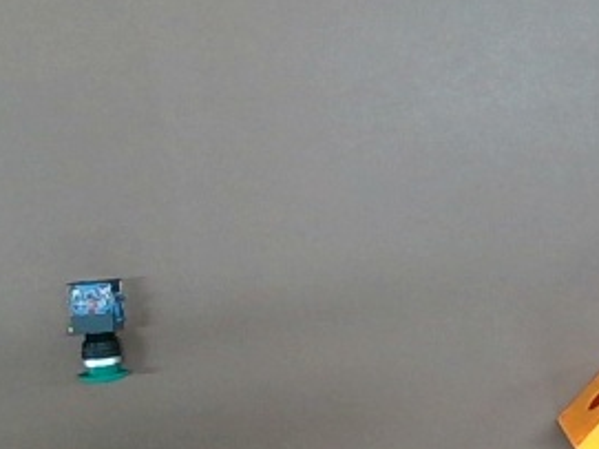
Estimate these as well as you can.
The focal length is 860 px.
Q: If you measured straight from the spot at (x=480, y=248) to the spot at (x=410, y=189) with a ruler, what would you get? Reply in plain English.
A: Just about 7.2 centimeters.
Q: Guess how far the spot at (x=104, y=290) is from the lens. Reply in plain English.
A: 66.5 centimeters or so.
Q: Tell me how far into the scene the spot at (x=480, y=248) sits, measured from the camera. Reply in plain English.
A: 65.6 centimeters, roughly.
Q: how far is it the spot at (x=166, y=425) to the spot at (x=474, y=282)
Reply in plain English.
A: Roughly 27.3 centimeters.
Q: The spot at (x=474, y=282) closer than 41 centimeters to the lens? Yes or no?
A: no
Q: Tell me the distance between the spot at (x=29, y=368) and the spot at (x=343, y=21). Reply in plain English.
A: 37.2 centimeters or so.
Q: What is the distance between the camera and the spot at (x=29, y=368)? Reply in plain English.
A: About 70.6 centimeters from the camera.
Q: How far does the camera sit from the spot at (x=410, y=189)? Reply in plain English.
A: Estimated at 65.9 centimeters.
